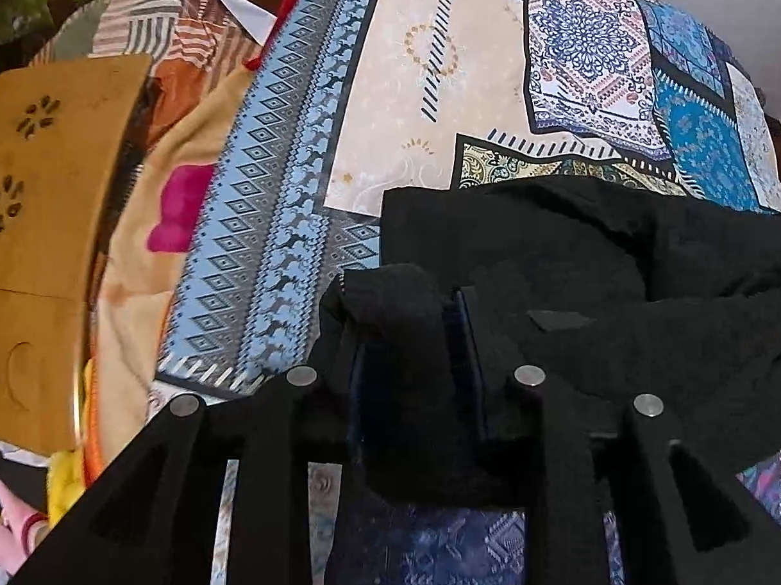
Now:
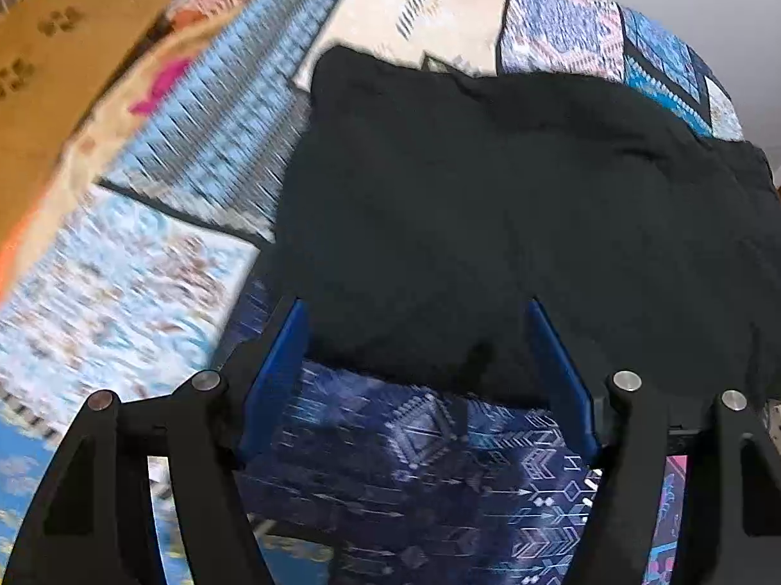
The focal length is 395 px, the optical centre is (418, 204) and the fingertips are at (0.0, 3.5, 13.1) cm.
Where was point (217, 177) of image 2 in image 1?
[278, 348]
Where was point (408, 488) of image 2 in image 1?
[503, 574]
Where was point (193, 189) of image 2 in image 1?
[260, 368]
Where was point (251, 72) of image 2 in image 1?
[274, 201]
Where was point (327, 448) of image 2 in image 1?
[440, 561]
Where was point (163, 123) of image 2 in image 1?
[198, 288]
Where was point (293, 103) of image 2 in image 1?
[329, 231]
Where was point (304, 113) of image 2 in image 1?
[343, 241]
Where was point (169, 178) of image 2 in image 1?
[232, 362]
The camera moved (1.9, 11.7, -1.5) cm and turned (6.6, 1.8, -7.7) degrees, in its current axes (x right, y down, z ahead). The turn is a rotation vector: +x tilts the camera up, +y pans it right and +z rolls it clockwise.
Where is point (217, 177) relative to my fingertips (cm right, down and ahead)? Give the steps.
Match in image 1: (278, 348)
Lens distortion: too large to triangulate
Depth ~ 22.1 cm
Right of the camera ~ -12.4 cm
Down from the camera ~ -1.7 cm
From the fingertips = (right, down, depth) - fingertips = (-12.4, -1.7, 22.1) - (0.0, 3.5, 13.1) = (-12.4, -5.2, 9.0) cm
Would closing now pinch that exact spot? no
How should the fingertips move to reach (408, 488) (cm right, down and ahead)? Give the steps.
Match in image 1: (503, 574)
Lens distortion: too large to triangulate
Depth ~ 14.0 cm
Right of the camera ~ -0.4 cm
Down from the camera ~ 12.5 cm
From the fingertips = (right, down, depth) - fingertips = (-0.4, 12.5, 14.0) - (0.0, 3.5, 13.1) = (-0.4, 9.0, 0.9) cm
Would closing now pinch that exact spot? no
